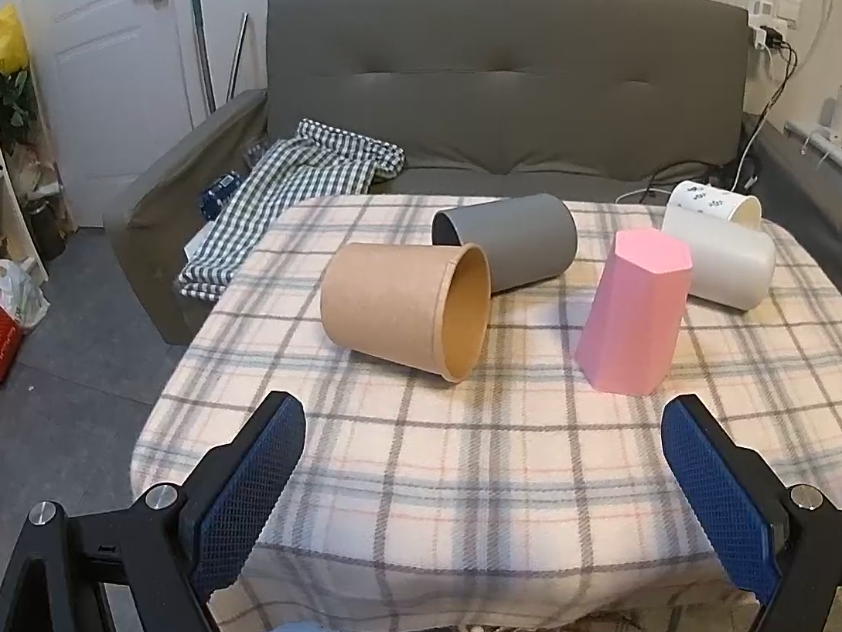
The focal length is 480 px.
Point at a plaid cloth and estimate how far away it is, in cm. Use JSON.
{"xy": [501, 478], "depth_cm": 24.7}
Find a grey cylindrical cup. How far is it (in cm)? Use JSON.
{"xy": [507, 243], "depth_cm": 35.1}
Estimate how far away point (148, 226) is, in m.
0.703
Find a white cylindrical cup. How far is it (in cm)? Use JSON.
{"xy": [719, 256], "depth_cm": 34.6}
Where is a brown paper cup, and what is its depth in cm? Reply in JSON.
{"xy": [407, 306], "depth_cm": 26.7}
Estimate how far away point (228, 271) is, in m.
0.698
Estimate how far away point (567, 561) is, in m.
0.204
